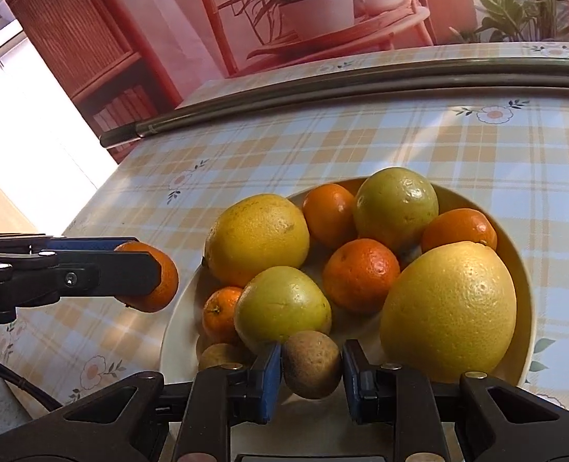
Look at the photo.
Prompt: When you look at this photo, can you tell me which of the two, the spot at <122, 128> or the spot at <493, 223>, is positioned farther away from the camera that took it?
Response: spot at <122, 128>

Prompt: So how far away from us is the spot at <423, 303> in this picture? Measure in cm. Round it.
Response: 14

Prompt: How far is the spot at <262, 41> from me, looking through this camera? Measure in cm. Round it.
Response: 68

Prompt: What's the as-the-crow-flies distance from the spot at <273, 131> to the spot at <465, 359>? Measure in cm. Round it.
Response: 32

